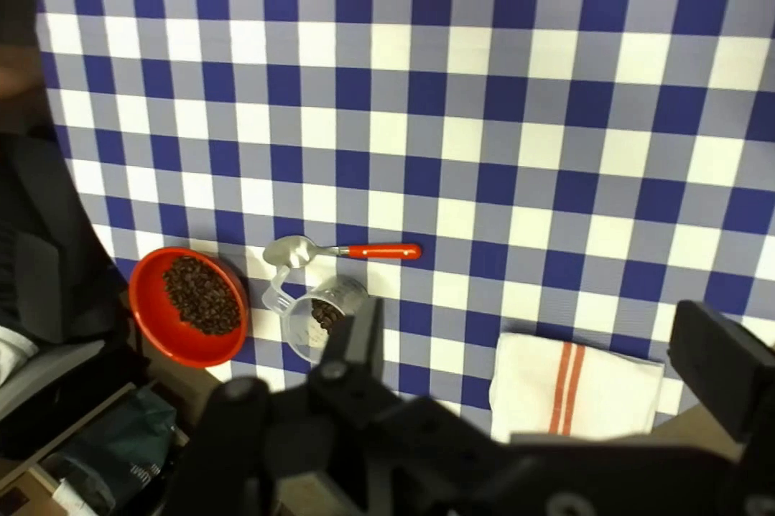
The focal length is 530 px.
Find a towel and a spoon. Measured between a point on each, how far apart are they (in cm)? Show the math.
Towel: pixel (571, 389), depth ≈ 57.2 cm
Spoon: pixel (290, 251), depth ≈ 62.2 cm
Offset in the image plane ≈ 35.1 cm
Depth offset = 62.2 - 57.2 = 5.0 cm
Distance = √(offset in the image plane² + depth offset²) = √(35.1² + 5.0²) = 35.5 cm
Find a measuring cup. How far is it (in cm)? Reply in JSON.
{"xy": [341, 291], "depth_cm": 59.3}
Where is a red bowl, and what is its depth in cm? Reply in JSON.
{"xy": [197, 349], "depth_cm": 68.3}
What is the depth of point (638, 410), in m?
0.558
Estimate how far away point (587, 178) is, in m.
0.525
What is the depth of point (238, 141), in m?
0.606
